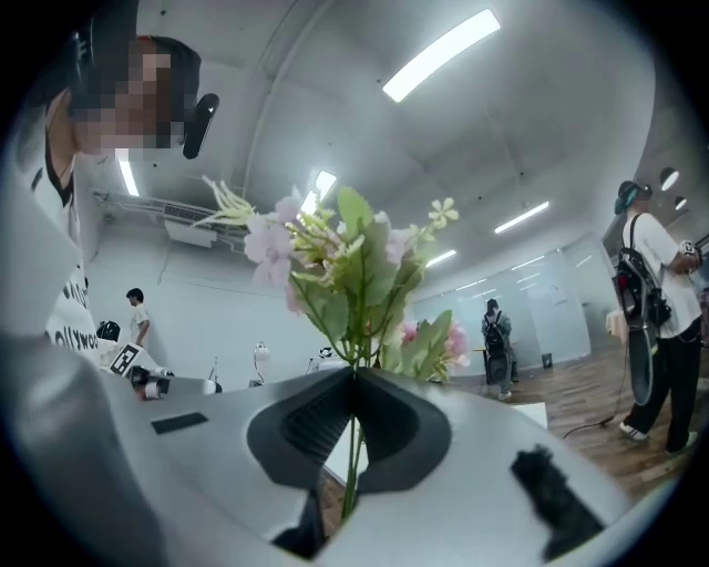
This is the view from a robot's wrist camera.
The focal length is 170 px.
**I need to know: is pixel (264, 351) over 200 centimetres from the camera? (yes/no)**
No.

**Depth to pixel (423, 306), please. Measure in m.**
5.062

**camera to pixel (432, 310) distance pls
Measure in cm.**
476.6

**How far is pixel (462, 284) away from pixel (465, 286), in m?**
0.126

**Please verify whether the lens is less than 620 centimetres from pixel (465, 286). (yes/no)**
Yes.

